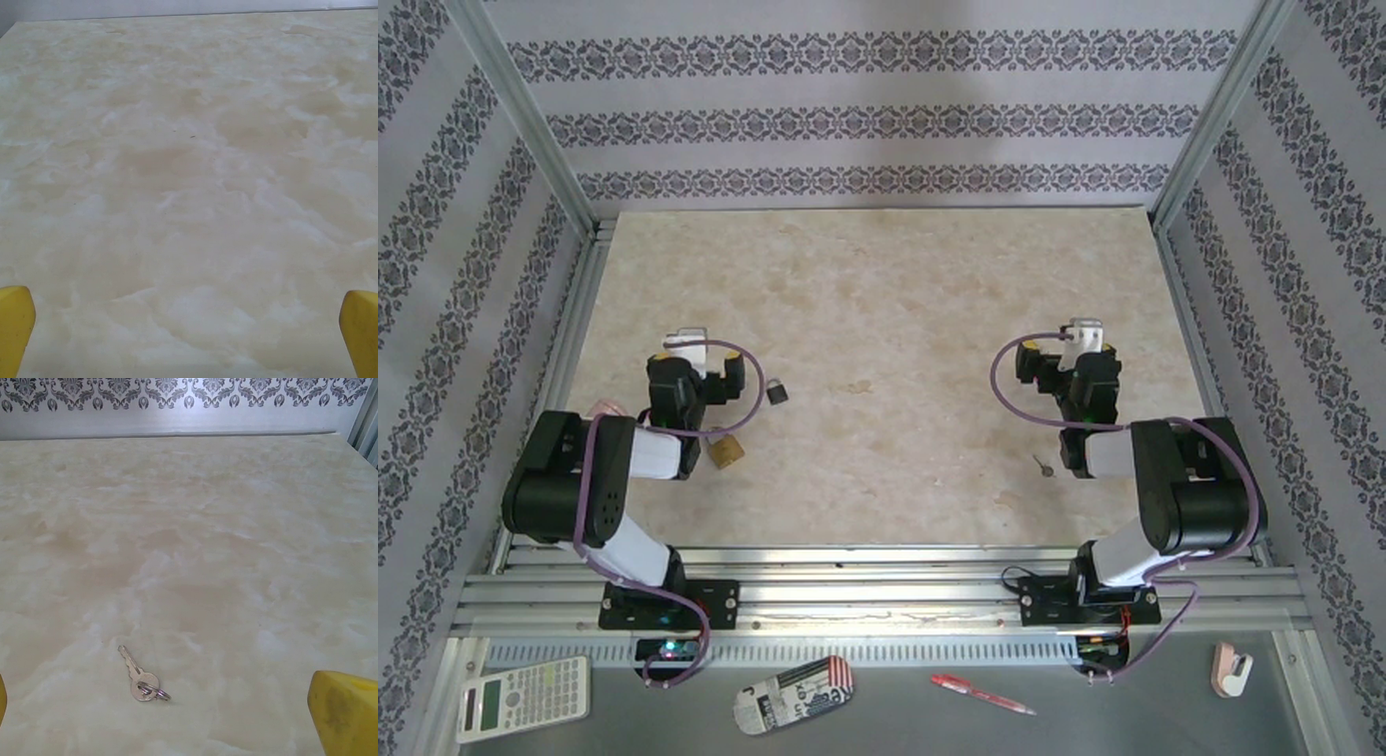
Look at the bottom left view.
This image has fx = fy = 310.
Please tell me the depth of the key at x=144, y=680 as seen from the camera.
A) 0.182 metres
B) 0.320 metres
Answer:
A
Determine the left-right offset of the key at x=144, y=680 from the fingertips.
Answer:
0.007 metres to the left
